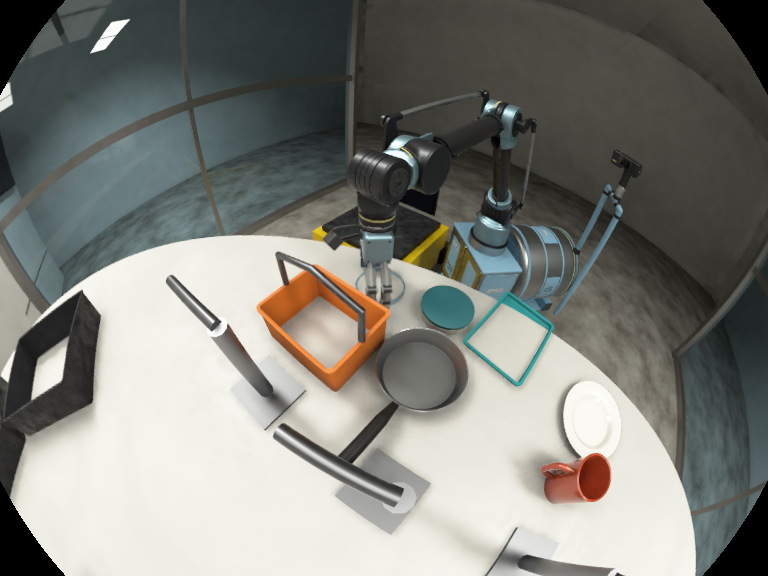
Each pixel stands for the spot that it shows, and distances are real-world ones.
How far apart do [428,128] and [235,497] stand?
20.685ft

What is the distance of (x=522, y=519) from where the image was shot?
24.8 centimetres

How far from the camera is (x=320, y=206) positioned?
2535 millimetres

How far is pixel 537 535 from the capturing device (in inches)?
8.58

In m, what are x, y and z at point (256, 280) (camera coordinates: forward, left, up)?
(0.564, 0.303, 0.018)

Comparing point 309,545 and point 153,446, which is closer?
point 309,545

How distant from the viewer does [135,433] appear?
271mm

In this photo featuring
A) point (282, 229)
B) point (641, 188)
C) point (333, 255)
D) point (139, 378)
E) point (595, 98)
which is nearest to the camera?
point (139, 378)

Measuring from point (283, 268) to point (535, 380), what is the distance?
20.30 inches

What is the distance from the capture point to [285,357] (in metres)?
0.438

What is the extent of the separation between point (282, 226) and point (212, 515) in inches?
92.18

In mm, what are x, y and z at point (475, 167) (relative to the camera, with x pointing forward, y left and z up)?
(3842, -1537, 2024)

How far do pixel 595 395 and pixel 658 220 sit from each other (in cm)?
561.1

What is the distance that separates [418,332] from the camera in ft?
1.546

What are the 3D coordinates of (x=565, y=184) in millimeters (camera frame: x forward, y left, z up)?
(3910, -3548, 2023)

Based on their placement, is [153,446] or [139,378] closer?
[153,446]

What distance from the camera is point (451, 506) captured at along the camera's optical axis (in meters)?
0.277

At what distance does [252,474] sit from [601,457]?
1.766 feet

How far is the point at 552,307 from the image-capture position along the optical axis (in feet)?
5.785

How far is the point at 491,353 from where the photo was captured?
0.470 metres

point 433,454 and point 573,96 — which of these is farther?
point 573,96

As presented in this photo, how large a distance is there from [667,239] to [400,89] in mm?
6638

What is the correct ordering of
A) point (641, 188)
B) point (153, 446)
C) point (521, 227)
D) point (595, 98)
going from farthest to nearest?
point (641, 188), point (595, 98), point (521, 227), point (153, 446)
